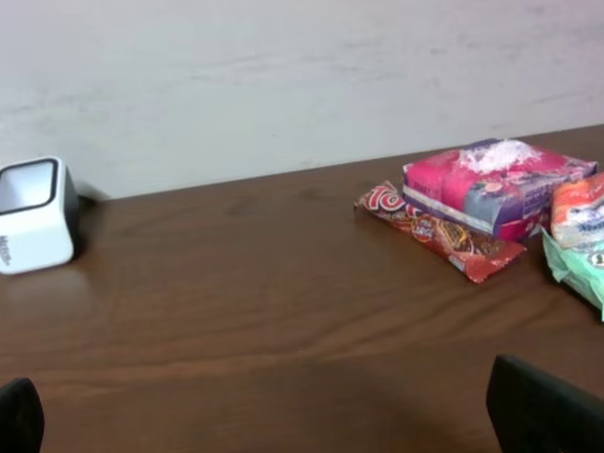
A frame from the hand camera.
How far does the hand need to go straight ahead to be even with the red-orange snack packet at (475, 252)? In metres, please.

About 0.266 metres

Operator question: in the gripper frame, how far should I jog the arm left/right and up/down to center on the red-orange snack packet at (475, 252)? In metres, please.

Right: 0.188 metres, then down: 0.090 metres

